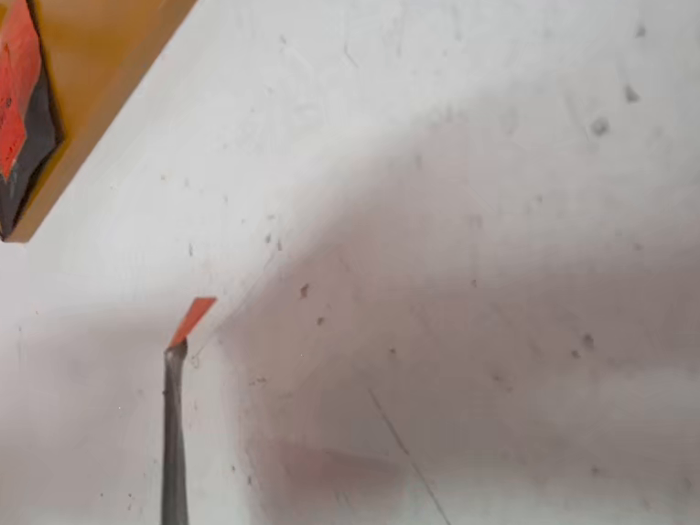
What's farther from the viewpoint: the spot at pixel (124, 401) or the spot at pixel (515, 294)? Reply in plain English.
Comparing the spot at pixel (515, 294) and the spot at pixel (124, 401), the more distant object is the spot at pixel (124, 401).

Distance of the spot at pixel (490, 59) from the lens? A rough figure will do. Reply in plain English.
The distance from the camera to the spot at pixel (490, 59) is 15 cm.

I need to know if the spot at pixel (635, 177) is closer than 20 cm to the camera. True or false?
True.

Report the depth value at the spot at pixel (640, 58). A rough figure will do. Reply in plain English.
The camera depth at the spot at pixel (640, 58) is 13 cm.

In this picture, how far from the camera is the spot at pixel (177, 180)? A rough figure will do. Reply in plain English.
Relative to the camera, the spot at pixel (177, 180) sits at a depth of 22 cm.

